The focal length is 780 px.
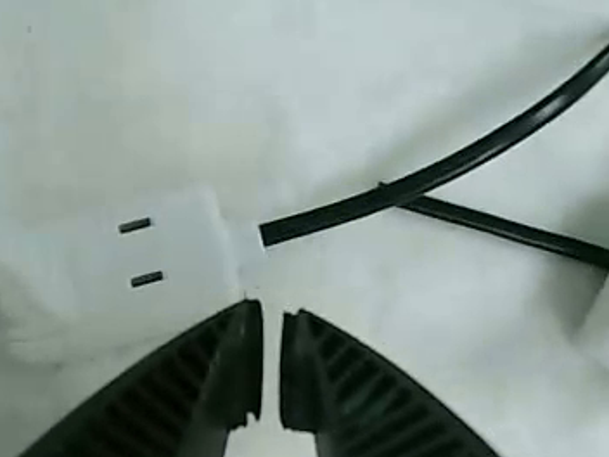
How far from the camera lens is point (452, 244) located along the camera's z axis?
0.635 feet

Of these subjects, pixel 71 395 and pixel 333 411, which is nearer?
pixel 333 411

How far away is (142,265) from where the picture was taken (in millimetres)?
174

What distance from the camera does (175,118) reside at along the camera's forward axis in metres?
0.200

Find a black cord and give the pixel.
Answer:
[471,158]

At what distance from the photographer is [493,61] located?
8.30 inches

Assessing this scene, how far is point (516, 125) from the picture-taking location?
187 millimetres

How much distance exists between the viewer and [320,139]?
0.200 metres

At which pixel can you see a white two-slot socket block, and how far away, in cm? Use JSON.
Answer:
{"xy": [137, 260], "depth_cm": 17.4}

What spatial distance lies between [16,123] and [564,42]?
146 mm

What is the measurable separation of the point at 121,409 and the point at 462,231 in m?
0.112

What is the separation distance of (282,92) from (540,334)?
88 mm

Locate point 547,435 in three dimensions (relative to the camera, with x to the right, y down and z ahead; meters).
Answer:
(0.055, 0.047, 0.181)

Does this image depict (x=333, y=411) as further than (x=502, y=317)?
No

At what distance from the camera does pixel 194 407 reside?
109 mm

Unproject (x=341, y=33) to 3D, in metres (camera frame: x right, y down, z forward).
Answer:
(0.010, -0.052, 0.211)

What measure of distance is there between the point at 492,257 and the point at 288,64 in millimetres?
72

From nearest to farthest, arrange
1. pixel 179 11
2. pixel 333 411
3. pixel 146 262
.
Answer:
pixel 333 411 → pixel 146 262 → pixel 179 11

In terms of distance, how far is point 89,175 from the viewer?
19.4 cm
